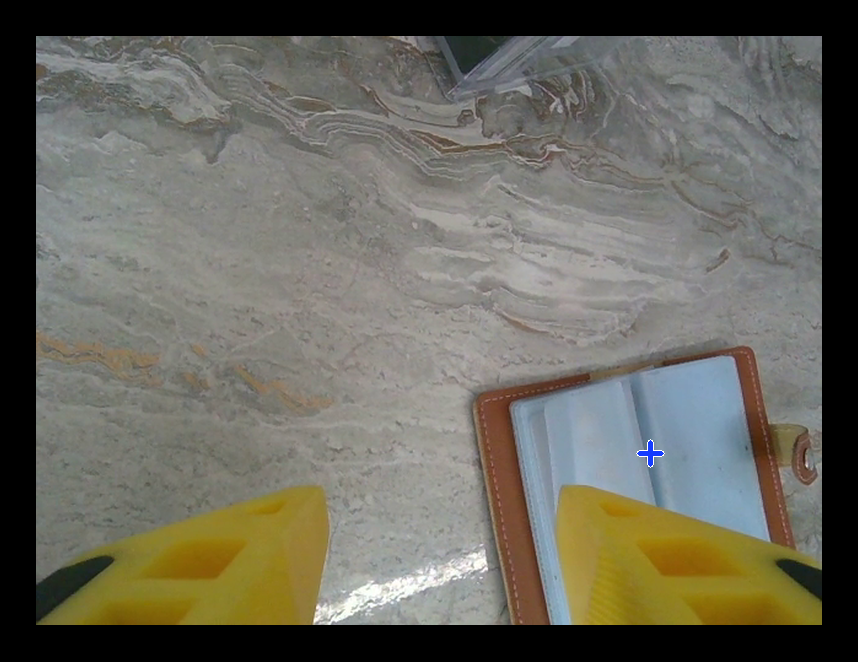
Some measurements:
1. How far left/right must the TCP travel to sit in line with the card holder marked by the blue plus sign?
Right by 9 cm
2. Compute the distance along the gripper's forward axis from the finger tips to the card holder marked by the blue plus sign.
9 cm
